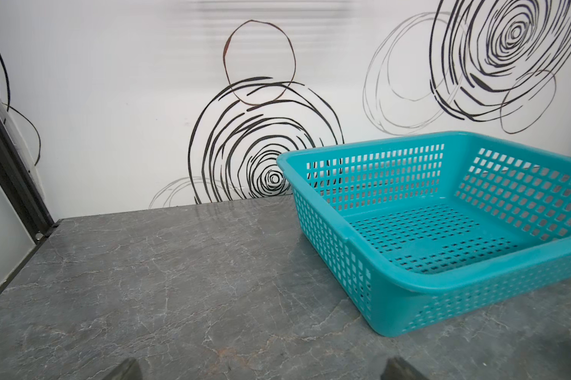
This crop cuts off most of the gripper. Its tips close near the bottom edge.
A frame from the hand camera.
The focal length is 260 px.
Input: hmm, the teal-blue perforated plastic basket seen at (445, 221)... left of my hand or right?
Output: right
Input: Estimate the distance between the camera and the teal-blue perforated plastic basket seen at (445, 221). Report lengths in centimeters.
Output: roughly 39.7cm
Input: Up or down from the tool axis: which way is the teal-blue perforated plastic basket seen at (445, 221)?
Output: down
